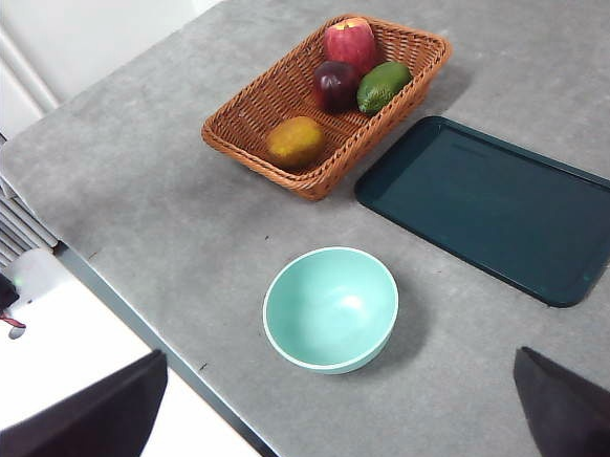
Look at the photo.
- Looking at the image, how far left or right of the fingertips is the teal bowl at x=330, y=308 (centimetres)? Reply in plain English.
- Approximately 1.0 cm to the left.
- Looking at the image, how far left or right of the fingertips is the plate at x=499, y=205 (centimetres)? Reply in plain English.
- Approximately 16.8 cm to the right.
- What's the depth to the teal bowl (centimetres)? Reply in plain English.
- It's roughly 46.3 cm from the lens.
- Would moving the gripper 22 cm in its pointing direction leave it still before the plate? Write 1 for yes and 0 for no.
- 1
